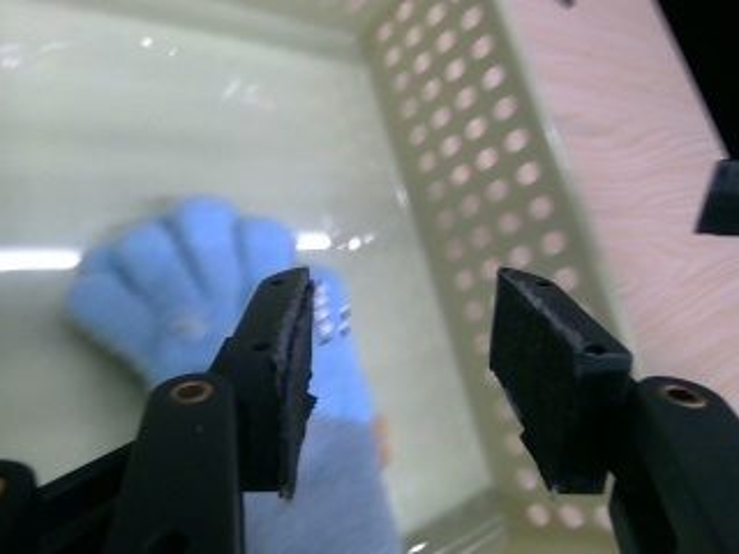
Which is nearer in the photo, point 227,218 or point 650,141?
point 227,218

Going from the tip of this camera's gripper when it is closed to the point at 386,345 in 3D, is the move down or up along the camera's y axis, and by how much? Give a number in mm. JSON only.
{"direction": "down", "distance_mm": 23}

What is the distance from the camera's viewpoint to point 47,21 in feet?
0.592

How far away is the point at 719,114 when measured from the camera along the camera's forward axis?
2.194 feet

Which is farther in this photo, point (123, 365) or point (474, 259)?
point (474, 259)

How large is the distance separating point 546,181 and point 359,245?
3.34 inches

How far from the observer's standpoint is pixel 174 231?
16.9 centimetres

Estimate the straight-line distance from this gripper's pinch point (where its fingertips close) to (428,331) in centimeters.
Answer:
12.9

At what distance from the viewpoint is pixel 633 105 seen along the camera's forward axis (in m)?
0.480

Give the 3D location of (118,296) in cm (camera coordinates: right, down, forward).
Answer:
(-7.7, 0.6, 15.1)

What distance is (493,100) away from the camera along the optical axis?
21.4 centimetres

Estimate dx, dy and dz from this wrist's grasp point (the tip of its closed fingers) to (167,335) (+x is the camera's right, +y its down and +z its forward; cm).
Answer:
(-6.8, 1.0, 3.6)

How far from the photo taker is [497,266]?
0.219 meters

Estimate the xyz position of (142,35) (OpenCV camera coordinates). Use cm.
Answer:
(-9.2, -9.8, 20.1)

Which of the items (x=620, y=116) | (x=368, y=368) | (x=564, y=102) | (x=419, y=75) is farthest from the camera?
(x=620, y=116)

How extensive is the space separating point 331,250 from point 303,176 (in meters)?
0.036

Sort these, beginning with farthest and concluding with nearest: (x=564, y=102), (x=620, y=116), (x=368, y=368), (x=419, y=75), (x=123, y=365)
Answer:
(x=620, y=116)
(x=564, y=102)
(x=419, y=75)
(x=368, y=368)
(x=123, y=365)

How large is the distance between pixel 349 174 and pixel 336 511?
150 mm

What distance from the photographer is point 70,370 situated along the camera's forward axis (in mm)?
152

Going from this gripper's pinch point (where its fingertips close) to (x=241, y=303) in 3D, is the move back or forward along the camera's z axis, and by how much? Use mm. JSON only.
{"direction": "forward", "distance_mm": 56}

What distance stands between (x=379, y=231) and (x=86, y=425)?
0.145 m

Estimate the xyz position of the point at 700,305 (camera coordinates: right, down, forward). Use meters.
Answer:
(0.279, 0.024, 0.425)

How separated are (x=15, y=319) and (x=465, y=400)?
18.1 cm

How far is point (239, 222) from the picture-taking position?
0.186 metres

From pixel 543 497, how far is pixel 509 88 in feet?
0.562

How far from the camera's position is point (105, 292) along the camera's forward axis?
0.151 meters

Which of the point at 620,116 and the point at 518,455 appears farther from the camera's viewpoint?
the point at 620,116
